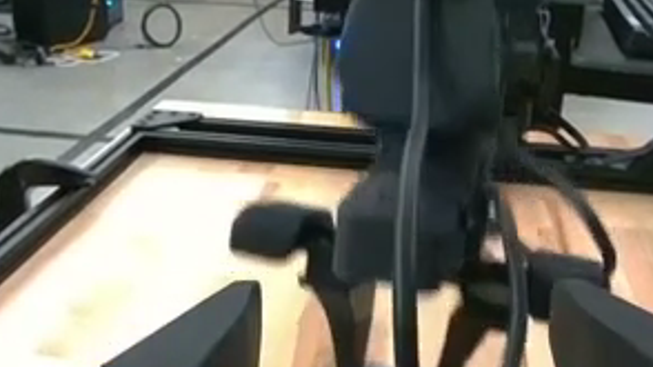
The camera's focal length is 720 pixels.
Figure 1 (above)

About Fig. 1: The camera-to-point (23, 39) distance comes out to 403.2 centimeters.
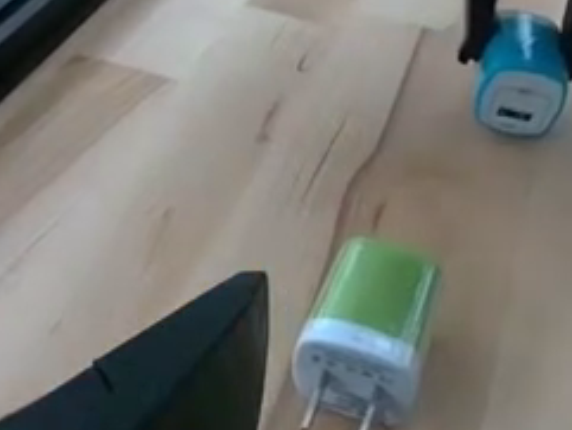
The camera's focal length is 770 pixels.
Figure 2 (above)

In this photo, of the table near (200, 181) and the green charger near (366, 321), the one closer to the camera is the green charger.
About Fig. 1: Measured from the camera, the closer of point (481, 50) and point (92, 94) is point (481, 50).
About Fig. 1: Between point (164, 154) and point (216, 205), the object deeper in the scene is point (164, 154).
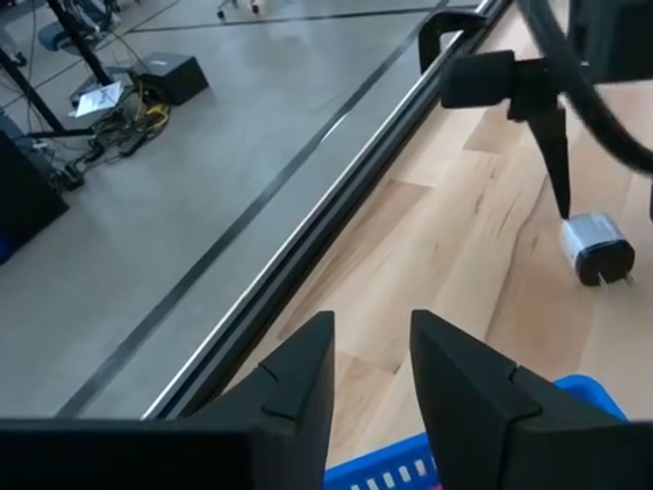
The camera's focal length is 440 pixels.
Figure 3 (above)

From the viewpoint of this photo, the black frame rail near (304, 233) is 33.5 centimeters away.
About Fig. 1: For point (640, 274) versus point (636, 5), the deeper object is point (636, 5).
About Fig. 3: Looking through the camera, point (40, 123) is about 289.4 centimeters away.
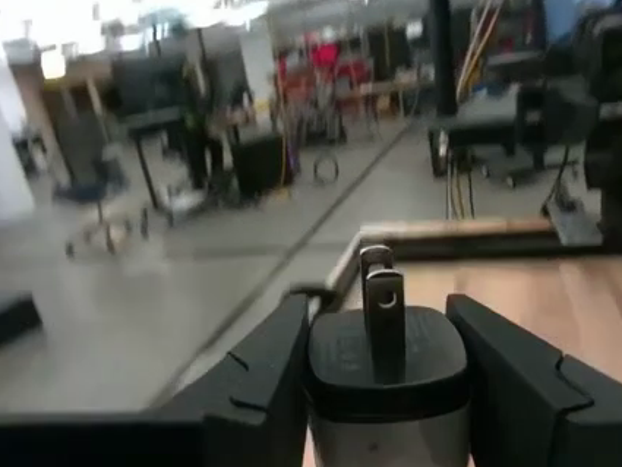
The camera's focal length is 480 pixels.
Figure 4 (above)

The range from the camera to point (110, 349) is 236.6 centimeters.
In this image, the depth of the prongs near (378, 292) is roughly 8.7 centimeters.
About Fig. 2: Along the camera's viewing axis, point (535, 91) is 24.3 centimeters out.
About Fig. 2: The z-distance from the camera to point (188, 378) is 7.5 centimeters.
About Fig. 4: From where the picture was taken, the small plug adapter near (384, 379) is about 7.6 centimeters away.
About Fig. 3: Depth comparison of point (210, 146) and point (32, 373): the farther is point (210, 146).
